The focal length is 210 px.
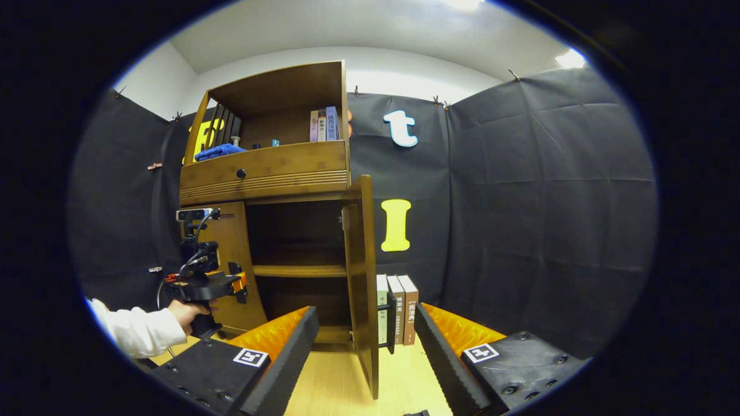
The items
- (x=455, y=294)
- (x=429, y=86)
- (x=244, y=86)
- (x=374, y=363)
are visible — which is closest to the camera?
(x=374, y=363)

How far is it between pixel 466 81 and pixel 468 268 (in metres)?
1.739

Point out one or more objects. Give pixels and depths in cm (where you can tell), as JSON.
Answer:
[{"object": "blue cloth", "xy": [218, 151], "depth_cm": 49.3}, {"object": "black knob", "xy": [240, 173], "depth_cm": 44.9}, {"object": "wooden tabletop", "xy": [335, 388]}]

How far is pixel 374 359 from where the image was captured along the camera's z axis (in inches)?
8.55

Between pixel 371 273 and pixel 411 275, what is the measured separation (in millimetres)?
1015

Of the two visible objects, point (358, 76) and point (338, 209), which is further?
point (358, 76)

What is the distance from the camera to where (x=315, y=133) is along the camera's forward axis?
2.363ft

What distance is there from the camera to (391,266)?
3.611 feet

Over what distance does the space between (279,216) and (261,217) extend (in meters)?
0.093

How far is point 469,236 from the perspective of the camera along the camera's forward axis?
1.036m

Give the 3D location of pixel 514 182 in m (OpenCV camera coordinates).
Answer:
(0.696, -0.149, 0.772)

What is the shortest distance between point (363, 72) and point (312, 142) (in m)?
1.124

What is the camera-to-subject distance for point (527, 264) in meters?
0.678

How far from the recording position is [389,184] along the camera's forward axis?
1099 millimetres

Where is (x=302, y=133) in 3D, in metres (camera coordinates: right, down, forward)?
(-0.319, -0.414, 0.863)

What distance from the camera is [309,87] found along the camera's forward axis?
67.7 centimetres

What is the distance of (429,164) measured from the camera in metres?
1.160

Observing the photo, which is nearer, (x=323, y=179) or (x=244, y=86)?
(x=323, y=179)
